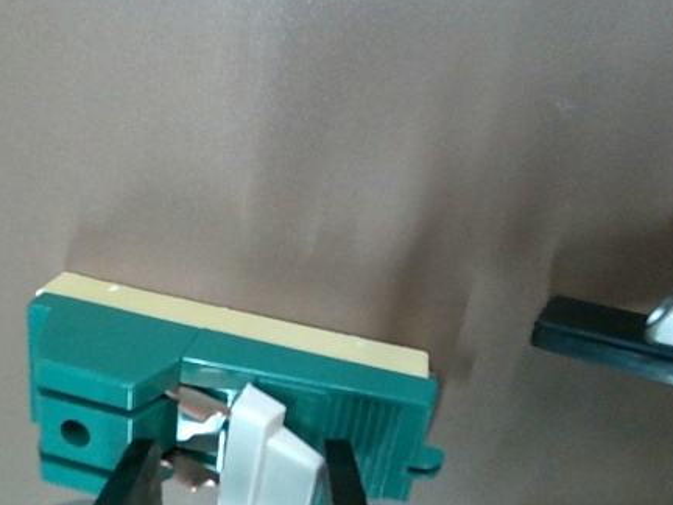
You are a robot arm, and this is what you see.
Query: The load switch located at 109,368 from point 73,480, distance, in millimetres?
Result: approx. 36 millimetres
Query: distance between point 175,190 and point 393,58, in millimetres?
Result: approx. 71 millimetres
Query: Say the depth of point 310,373. I need it in millimetres.
Result: approx. 159 millimetres
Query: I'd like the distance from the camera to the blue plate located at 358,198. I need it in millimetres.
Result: I don't see any blue plate in this image.
Query: At which pixel can you see a white lever, and how far away, in millimetres?
Result: 270,468, 152 millimetres
